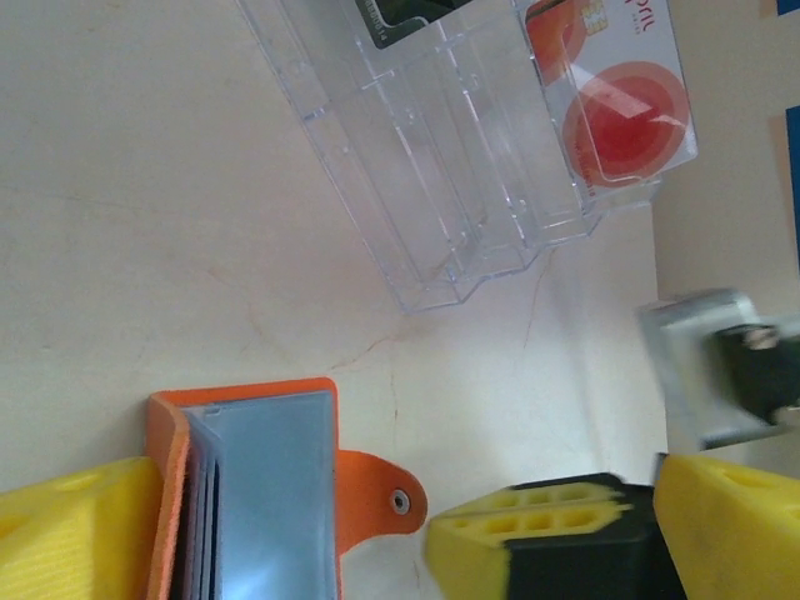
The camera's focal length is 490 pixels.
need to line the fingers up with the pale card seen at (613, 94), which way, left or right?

right

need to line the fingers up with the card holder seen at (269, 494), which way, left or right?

left

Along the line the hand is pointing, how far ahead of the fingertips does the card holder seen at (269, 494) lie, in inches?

2.1

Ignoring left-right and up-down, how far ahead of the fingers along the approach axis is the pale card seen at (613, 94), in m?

0.162

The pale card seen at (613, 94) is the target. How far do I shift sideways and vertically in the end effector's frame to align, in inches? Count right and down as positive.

[3.5, -2.4]

